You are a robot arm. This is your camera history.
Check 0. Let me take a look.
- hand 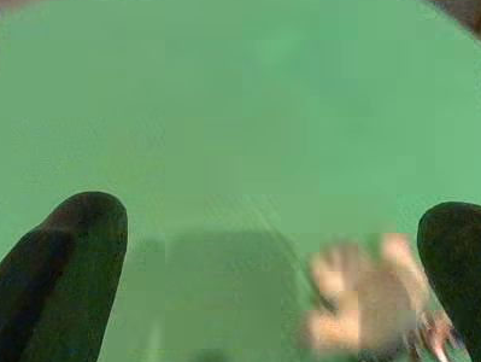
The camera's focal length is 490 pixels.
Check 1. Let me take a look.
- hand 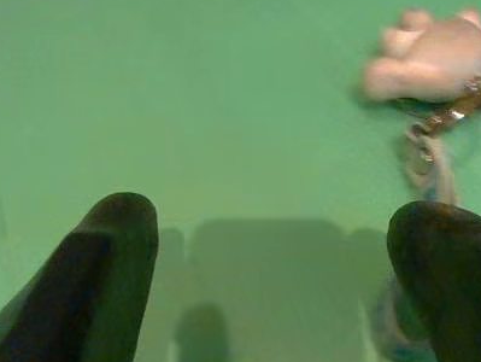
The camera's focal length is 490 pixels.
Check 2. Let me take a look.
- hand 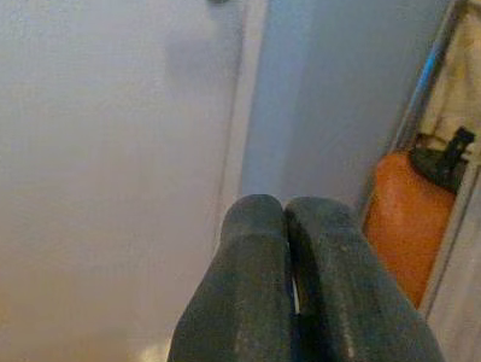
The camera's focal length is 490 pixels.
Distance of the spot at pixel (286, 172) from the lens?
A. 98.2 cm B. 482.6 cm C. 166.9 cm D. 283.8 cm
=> A
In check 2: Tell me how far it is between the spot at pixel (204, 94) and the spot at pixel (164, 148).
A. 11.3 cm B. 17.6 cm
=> A
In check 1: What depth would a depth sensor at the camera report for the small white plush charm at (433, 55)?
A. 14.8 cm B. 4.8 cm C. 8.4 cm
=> A
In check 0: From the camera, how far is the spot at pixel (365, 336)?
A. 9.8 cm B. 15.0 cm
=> B
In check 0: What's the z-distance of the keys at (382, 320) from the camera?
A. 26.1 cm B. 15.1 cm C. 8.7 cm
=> B
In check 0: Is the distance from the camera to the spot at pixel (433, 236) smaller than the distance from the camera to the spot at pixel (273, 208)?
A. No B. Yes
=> B
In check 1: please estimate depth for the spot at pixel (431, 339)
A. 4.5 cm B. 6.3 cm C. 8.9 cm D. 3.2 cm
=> C
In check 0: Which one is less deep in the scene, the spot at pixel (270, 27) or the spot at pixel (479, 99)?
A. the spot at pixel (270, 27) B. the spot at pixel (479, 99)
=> B
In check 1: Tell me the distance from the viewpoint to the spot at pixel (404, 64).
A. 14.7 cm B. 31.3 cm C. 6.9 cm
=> A
